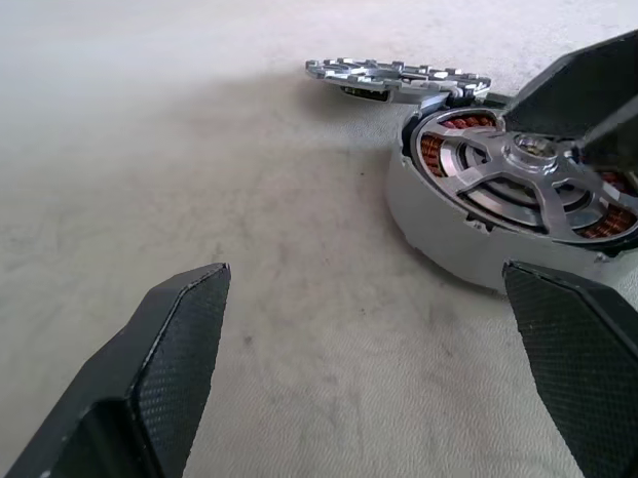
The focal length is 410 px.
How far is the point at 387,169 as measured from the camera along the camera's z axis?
156 mm

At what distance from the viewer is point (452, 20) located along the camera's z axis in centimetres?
27.9

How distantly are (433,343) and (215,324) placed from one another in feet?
0.179

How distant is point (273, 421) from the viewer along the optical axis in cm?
8.5

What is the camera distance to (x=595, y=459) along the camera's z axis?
64 millimetres

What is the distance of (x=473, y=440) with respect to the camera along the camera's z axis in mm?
85

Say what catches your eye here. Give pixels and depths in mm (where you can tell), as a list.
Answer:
- spoked rotor [537, 176]: 125 mm
- lid [392, 74]

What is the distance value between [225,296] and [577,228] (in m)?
0.101

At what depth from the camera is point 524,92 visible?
13.7 centimetres

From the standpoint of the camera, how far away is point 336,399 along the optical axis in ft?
0.298

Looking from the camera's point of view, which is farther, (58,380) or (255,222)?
(255,222)

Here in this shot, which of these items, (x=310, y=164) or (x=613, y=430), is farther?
(x=310, y=164)

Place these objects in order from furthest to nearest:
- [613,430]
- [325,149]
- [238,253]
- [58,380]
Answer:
[325,149], [238,253], [58,380], [613,430]

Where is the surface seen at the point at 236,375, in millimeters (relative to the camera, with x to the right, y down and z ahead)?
(-18, 31, 91)

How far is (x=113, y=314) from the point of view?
10.2 centimetres

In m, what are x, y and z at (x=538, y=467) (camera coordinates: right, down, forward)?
(0.045, 0.046, 0.081)

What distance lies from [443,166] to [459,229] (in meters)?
0.027

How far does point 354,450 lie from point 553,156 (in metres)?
0.109
